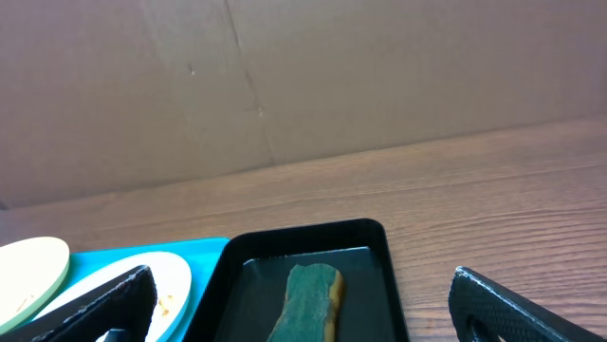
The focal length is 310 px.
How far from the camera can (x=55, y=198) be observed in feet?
2.51

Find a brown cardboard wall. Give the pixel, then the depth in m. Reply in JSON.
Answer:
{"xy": [285, 76], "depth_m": 0.565}

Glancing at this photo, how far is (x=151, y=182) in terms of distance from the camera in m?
0.71

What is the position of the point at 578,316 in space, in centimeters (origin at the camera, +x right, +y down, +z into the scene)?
(22.2, 11.8, 24.5)

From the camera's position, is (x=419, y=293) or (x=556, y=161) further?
(x=556, y=161)

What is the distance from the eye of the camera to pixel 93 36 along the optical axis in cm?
56.2

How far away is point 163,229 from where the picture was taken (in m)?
0.52

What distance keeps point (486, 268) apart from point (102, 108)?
71.5cm

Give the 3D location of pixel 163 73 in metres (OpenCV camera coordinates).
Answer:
(-0.261, -0.183, 0.583)

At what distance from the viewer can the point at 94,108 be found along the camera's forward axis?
0.63 meters

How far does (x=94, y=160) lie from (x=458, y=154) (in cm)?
76.3

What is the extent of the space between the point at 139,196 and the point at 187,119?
0.676 ft

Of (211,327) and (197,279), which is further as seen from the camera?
(197,279)

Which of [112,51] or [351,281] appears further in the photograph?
[112,51]

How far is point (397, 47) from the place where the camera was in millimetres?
526

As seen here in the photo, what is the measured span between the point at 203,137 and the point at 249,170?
0.389ft

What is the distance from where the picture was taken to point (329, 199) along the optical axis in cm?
49.1

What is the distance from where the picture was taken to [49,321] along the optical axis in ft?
0.20
